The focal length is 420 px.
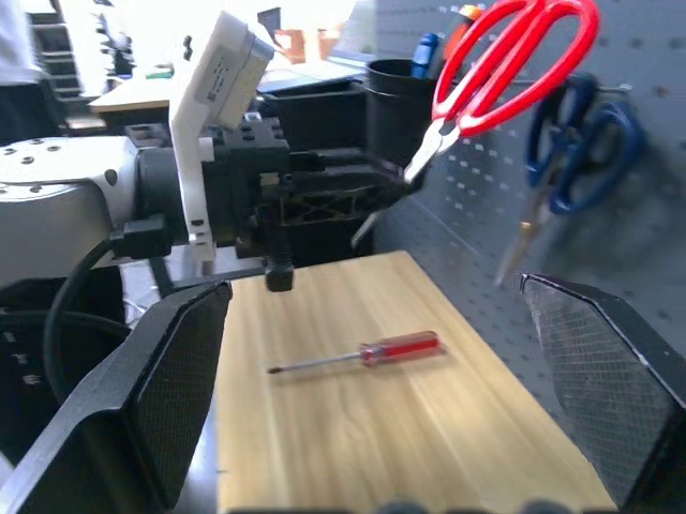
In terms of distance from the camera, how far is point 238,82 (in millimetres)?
161

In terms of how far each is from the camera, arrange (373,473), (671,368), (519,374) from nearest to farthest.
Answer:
(671,368) < (373,473) < (519,374)

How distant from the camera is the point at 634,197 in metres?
0.24

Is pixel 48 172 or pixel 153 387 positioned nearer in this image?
pixel 153 387

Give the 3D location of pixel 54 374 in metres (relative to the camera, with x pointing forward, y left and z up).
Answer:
(0.203, 0.137, -0.057)

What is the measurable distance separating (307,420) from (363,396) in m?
0.06

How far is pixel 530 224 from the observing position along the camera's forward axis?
0.32 metres

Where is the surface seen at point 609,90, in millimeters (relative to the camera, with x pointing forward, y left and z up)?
(242, -157, 96)

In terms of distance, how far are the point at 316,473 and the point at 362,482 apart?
3.6 centimetres

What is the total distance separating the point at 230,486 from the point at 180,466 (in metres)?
0.30

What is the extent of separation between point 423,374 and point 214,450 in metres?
0.20

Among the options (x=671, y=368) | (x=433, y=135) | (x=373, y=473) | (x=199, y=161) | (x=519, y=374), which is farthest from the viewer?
(x=519, y=374)

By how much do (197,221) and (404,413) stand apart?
10.51 inches

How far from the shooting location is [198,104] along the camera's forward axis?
0.16 m

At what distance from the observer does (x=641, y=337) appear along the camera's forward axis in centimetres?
6.8

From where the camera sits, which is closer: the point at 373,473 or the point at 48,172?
the point at 48,172

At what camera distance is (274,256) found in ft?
0.66

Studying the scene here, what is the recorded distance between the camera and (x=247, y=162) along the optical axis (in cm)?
19.4

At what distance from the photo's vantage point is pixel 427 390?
1.293ft

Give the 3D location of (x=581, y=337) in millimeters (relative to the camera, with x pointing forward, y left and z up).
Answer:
(80, -47, -16)

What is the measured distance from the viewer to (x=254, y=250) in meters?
0.21

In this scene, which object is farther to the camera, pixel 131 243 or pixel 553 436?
pixel 553 436

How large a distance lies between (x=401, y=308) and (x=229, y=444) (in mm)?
250
